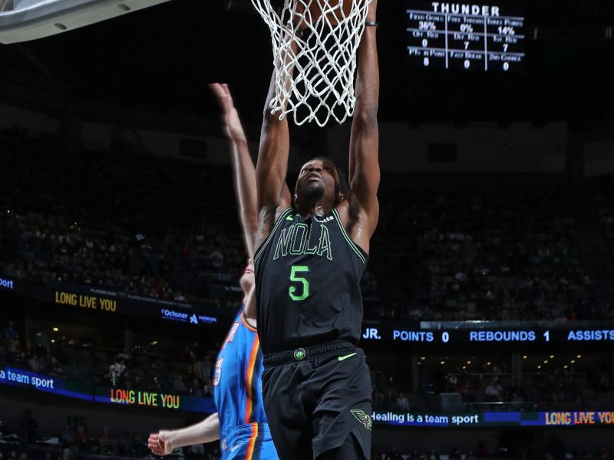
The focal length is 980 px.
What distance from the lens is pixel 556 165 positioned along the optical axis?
99.6 ft

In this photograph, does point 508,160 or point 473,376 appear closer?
point 473,376

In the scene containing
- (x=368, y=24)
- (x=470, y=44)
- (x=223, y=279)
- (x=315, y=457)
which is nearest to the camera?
(x=315, y=457)

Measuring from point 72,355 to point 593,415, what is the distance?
12.0 m

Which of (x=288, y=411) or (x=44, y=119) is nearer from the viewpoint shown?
(x=288, y=411)

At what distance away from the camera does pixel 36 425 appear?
18.9 m

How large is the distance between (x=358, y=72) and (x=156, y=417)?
20.7m

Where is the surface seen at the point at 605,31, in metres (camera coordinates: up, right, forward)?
(5.00, 7.53, 24.75)

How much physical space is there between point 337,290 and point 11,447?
14.5 meters

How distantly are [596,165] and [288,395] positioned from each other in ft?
92.4

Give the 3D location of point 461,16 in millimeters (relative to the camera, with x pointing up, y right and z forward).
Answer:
(4370, 3162, 20078)

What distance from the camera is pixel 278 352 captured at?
141 inches

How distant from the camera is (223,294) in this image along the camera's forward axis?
23750mm

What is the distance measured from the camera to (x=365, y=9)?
13.9ft

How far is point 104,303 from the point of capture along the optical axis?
21828 mm

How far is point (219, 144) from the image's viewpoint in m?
29.4

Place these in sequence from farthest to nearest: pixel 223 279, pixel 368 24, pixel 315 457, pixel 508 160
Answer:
pixel 508 160 → pixel 223 279 → pixel 368 24 → pixel 315 457

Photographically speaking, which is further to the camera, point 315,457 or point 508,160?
point 508,160

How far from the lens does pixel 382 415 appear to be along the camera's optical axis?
893 inches

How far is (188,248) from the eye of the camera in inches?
1005

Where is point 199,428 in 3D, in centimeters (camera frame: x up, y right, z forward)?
(-107, -58, 530)

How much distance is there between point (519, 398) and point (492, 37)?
883 centimetres

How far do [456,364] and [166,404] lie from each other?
9369mm
